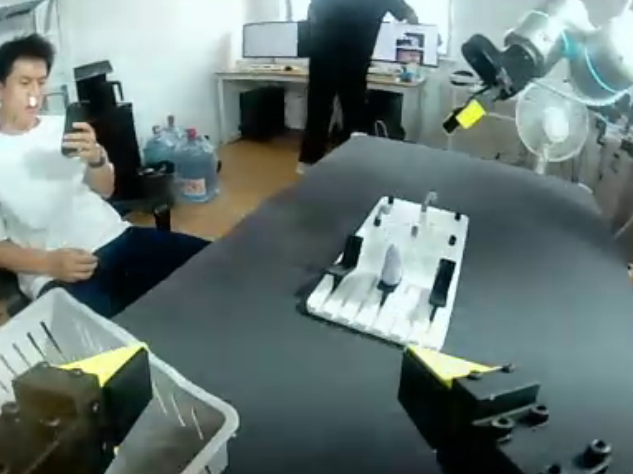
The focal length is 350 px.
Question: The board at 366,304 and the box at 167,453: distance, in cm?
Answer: Roughly 25 cm.

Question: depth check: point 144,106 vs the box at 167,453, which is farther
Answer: Point 144,106.

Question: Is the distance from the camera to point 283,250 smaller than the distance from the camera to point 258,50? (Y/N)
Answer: Y.

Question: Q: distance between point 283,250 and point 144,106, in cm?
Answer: Roughly 240 cm.

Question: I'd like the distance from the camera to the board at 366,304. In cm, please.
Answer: Roughly 38 cm.

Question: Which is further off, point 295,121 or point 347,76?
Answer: Point 295,121.

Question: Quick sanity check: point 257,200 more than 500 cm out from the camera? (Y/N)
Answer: N.

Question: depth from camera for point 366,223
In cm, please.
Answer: Roughly 53 cm.

